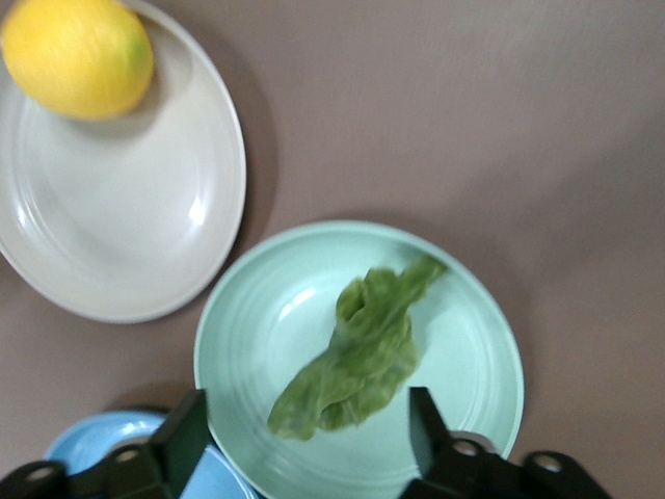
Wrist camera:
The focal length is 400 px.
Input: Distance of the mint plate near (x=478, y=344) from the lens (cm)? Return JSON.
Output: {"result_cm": 24.8}
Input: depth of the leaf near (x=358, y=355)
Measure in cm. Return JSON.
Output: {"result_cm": 23.9}
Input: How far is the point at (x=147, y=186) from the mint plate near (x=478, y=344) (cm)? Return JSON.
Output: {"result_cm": 23.3}
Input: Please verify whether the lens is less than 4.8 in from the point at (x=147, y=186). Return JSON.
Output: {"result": false}
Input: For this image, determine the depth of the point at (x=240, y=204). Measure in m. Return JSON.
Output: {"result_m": 0.240}
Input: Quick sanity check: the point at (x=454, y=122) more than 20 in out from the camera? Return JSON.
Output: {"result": false}
